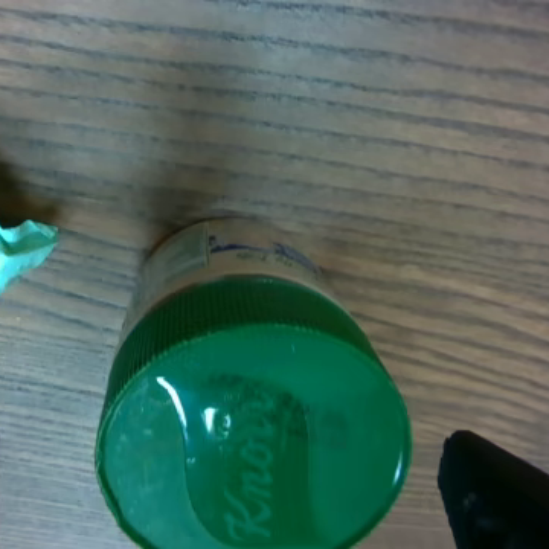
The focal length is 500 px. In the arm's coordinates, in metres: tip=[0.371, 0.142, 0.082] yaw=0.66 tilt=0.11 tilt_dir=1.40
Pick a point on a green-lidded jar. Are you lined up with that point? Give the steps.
Green-lidded jar: at (252, 444)
Spot straight below the gripper: (217, 443)
Offset right in the picture ≈ 0.007 m
Offset up in the picture ≈ -0.001 m
Picture right, in the arm's axes = (cos(yaw), sin(yaw)) = (cos(0.66), sin(0.66)) = (0.790, 0.613)
Picture up, in the arm's axes = (-sin(yaw), cos(yaw)) = (-0.613, 0.790)
Move = offset right * picture right + offset up * picture up = 0.007 * (0.790, 0.613) + (-0.001) * (-0.613, 0.790) = (0.006, 0.004) m
Target = tip + move = (0.371, 0.142) + (0.006, 0.004) = (0.377, 0.146) m
Length of the move = sqrt(0.006^2 + 0.004^2) = 0.007 m
Lined up (within 0.02 m)? 0.007 < 0.02, so yes
